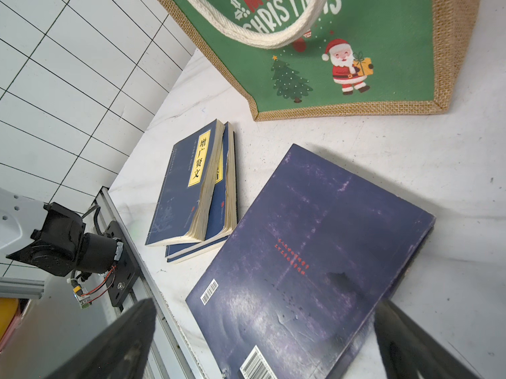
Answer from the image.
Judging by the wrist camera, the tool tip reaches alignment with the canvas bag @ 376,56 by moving up.
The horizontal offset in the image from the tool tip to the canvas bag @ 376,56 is one hundred millimetres right.
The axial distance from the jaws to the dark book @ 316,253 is eighty-nine millimetres.
